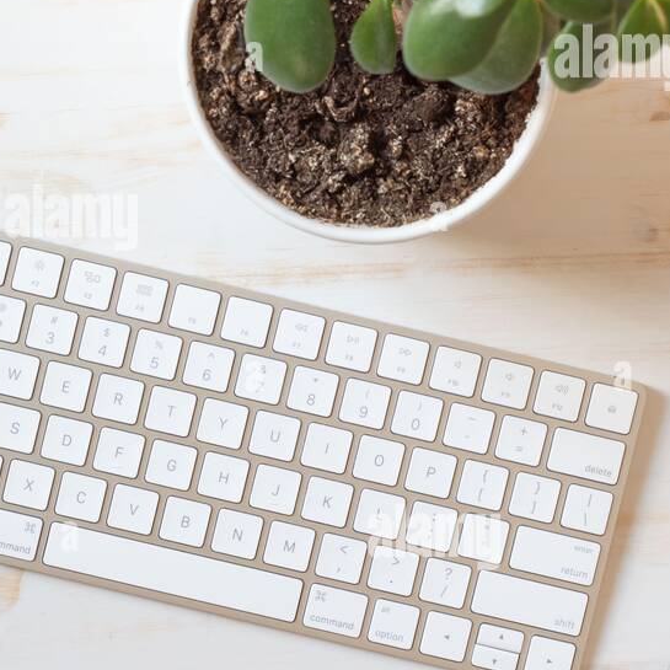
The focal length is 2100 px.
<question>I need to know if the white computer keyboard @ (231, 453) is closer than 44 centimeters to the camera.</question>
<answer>no</answer>
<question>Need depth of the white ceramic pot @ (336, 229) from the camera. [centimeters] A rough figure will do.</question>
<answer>about 68 centimeters</answer>
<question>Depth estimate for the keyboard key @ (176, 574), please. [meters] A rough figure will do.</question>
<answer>about 0.75 meters</answer>
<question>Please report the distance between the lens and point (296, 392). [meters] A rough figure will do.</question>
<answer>about 0.75 meters</answer>
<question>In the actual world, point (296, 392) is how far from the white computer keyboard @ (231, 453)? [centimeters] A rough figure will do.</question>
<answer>about 3 centimeters</answer>
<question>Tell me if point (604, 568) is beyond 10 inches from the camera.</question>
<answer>yes</answer>
